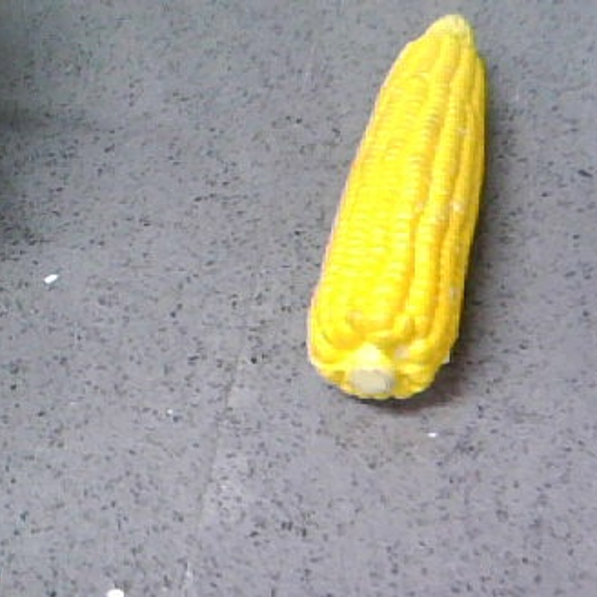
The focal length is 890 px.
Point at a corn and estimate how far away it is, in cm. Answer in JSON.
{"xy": [390, 292], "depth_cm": 27.5}
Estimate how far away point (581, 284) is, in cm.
33.3
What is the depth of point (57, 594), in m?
0.281
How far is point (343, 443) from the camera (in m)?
0.304
